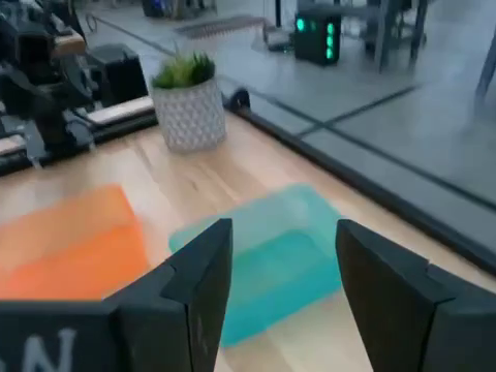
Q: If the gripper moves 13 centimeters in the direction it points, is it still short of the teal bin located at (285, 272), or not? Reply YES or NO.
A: YES
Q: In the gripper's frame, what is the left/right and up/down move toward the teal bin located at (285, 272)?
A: You'd move 3.4 centimeters to the right and 18.8 centimeters down.
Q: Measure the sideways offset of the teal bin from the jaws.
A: Looks like 3.4 centimeters to the right.
